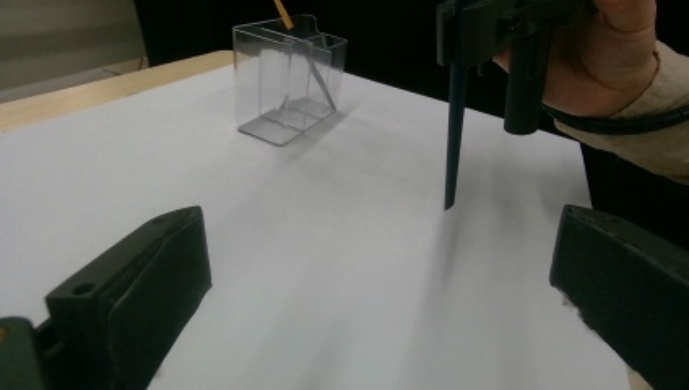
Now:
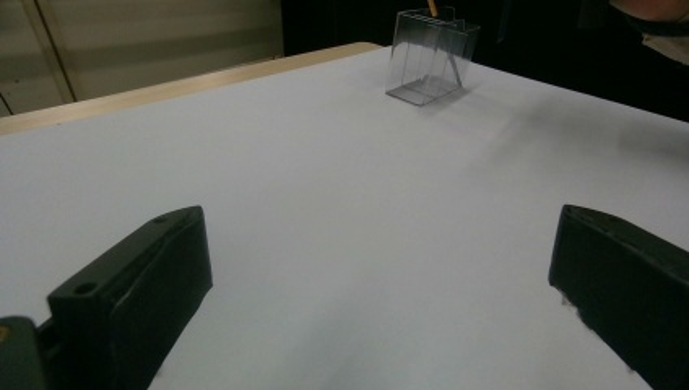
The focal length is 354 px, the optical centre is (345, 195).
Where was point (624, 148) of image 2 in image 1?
[516, 178]
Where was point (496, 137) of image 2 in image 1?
[378, 182]
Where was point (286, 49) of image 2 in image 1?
[149, 53]
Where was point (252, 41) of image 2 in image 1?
[108, 42]
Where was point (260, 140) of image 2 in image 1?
[6, 248]
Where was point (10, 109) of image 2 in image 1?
out of view
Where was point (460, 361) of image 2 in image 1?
out of view
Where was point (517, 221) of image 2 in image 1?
[408, 335]
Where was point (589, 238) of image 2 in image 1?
on the gripper
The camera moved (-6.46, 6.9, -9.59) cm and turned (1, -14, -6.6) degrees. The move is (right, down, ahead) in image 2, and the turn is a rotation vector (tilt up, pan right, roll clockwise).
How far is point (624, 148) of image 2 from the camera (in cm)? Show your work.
In image 1: (516, 178)
Lens distortion: small
Corrected for the turn = (516, 178) rotated by (-1, 14, 6.6) degrees = (640, 211)
Parallax in y = 211 - 148 = 63 px
Pixels from centre = 211 - 195 = 16 px
Depth = (focal length * move down - pixels from centre * move ahead) / parallax = (354 * 6.9 - 16 * (-9.59)) / 63 = (2442.6 - (-153.44)) / 63 = 2596.04 / 63 = 41.2 cm
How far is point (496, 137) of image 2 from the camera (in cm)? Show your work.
In image 1: (378, 182)
Lens distortion: small
Corrected for the turn = (378, 182) rotated by (-1, 14, 6.6) degrees = (470, 197)
Parallax in y = 197 - 137 = 60 px
Pixels from centre = 197 - 195 = 2 px
Depth = (focal length * move down - pixels from centre * move ahead) / parallax = (354 * 6.9 - 2 * (-9.59)) / 60 = (2442.6 - (-19.18)) / 60 = 2461.78 / 60 = 41.0 cm
